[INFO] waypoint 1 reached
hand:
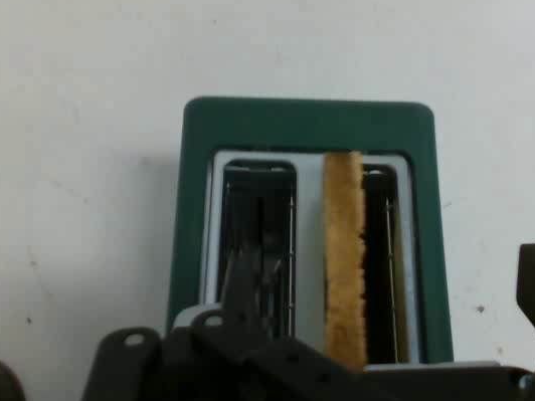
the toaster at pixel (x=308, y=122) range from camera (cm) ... 30.8
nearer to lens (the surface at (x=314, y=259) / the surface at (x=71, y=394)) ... surface at (x=314, y=259)
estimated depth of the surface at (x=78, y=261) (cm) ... 44.8
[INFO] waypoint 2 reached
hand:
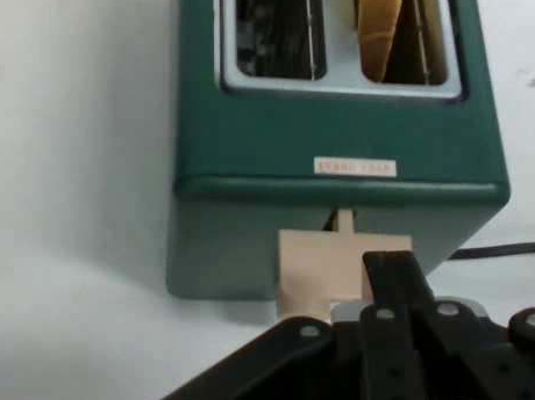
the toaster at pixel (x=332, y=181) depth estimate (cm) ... 25.6
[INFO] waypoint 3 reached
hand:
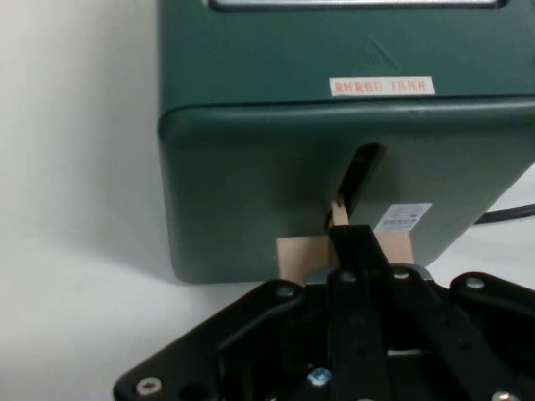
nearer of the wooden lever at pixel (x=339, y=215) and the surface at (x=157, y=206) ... wooden lever at pixel (x=339, y=215)
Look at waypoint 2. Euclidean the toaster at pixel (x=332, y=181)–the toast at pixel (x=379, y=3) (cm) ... 7.3
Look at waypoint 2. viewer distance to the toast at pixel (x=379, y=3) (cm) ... 27.1
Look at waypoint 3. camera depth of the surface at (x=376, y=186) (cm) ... 20.9
